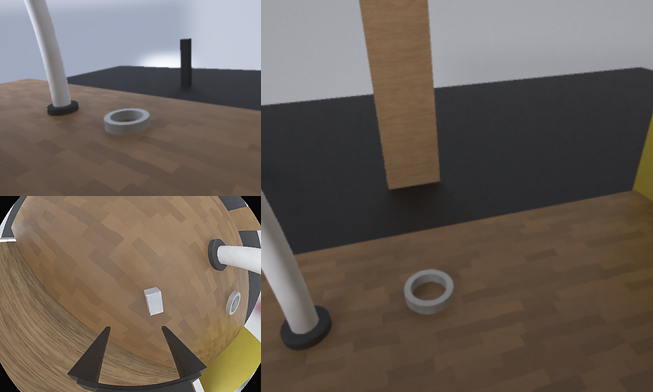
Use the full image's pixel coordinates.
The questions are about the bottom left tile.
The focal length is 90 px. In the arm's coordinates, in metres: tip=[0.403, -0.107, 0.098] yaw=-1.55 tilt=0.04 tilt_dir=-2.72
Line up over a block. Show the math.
Block: at (154, 300)
Spot straight below the gripper: (133, 303)
Offset right in the picture ≈ 0.036 m
Offset up in the picture ≈ 0.020 m
Picture right, in the arm's axes = (cos(yaw), sin(yaw)) = (cos(-1.55), sin(-1.55)) = (0.021, -1.000)
Picture up, in the arm's axes = (-sin(yaw), cos(yaw)) = (1.000, 0.021)
Move = offset right × picture right + offset up × picture up = 0.036 × (0.021, -1.000) + 0.020 × (1.000, 0.021) = (0.021, -0.036) m
Target = tip + move = (0.403, -0.107) + (0.021, -0.036) = (0.424, -0.143) m
Length of the move = √(0.021² + (-0.036)²) = 0.042 m
Lined up before moving (within 0.02 m)? 0.042 ≥ 0.02, so no
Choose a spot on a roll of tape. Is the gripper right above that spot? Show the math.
Roll of tape: at (231, 301)
Spot straight below the gripper: (133, 303)
Offset right in the picture ≈ 0.377 m
Offset up in the picture ≈ 0.000 m
Picture right, in the arm's axes = (cos(yaw), sin(yaw)) = (cos(-1.55), sin(-1.55)) = (0.021, -1.000)
Picture up, in the arm's axes = (-sin(yaw), cos(yaw)) = (1.000, 0.021)
Move = offset right × picture right + offset up × picture up = 0.377 × (0.021, -1.000) + 0.000 × (1.000, 0.021) = (0.008, -0.377) m
Target = tip + move = (0.403, -0.107) + (0.008, -0.377) = (0.411, -0.484) m
Length of the move = √(0.008² + (-0.377)²) = 0.377 m
Lined up (within 0.02 m)? 0.377 ≥ 0.02, so no
